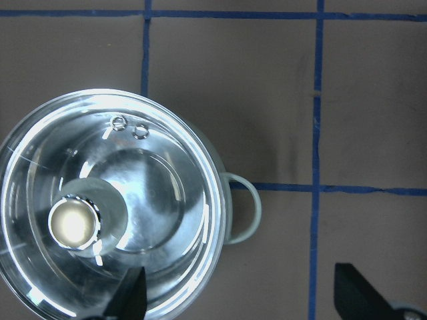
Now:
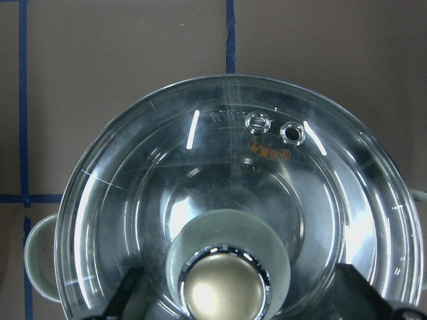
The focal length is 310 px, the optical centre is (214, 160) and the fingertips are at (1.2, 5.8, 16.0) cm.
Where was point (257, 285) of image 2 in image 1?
[94, 222]
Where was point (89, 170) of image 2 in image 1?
[12, 148]
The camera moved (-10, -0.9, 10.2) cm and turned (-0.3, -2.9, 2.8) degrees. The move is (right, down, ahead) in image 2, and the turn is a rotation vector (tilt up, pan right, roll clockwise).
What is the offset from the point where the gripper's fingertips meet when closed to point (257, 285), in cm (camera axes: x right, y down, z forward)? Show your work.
In image 1: (94, 222)
Lens distortion: small
With the camera's turn undone = (94, 222) rotated by (0.3, 2.9, -2.8) degrees = (115, 225)
Shift in x = 115 - 257 = -142 px
Pixels from centre = 115 - 214 = -99 px
Depth = (focal length * move right - pixels from centre * move ahead) / shift = (310 * (-10) - (-99) * 10.2) / (-142) = (-3100 - (-1009.8)) / (-142) = -2090.2 / (-142) = 14.7 cm
Right of the camera = (x - centre x) * depth / focal length = (257 - 214) * 14.7 / 310 = 2.0 cm
Down from the camera = (y - centre y) * depth / focal length = (285 - 160) * 14.7 / 310 = 5.9 cm
Offset = (right, down, depth) - fingertips = (2.0, 5.9, 14.7) - (1.2, 5.8, 16.0) = (0.8, 0.1, -1.3) cm
If I closed now, would that point be between the fingertips? yes
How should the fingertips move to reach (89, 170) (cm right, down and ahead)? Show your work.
In image 1: (12, 148)
Lens distortion: small
With the camera's turn undone = (12, 148) rotated by (0.3, 2.9, -2.8) degrees = (33, 156)
Shift in x = 33 - 89 = -56 px
Pixels from centre = 33 - 214 = -181 px
Depth = (focal length * move right - pixels from centre * move ahead) / shift = (310 * (-10) - (-181) * 10.2) / (-56) = (-3100 - (-1846.2)) / (-56) = -1253.8 / (-56) = 22.4 cm
Right of the camera = (x - centre x) * depth / focal length = (89 - 214) * 22.4 / 310 = -9.0 cm
Down from the camera = (y - centre y) * depth / focal length = (170 - 160) * 22.4 / 310 = 0.7 cm
Offset = (right, down, depth) - fingertips = (-9.0, 0.7, 22.4) - (1.2, 5.8, 16.0) = (-10.2, -5.1, 6.4) cm
If I closed now, would that point be between the fingertips? no
